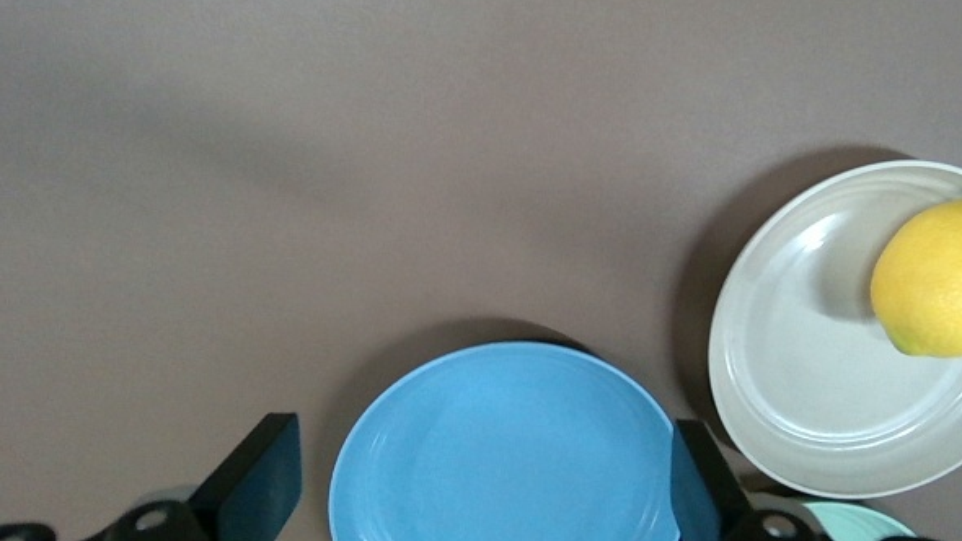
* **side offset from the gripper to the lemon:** Right by 21.6 centimetres.
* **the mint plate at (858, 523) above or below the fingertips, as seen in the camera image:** Below.
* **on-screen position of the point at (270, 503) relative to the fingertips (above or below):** Below.
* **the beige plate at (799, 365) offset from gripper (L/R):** Right by 16.7 centimetres.
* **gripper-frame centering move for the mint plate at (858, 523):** Right by 21.0 centimetres; down by 14.5 centimetres.
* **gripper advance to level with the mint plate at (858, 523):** 20.1 centimetres.
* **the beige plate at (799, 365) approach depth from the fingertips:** 19.5 centimetres.
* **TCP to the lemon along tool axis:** 14.2 centimetres.
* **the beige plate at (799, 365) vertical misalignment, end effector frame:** Down by 4.4 centimetres.
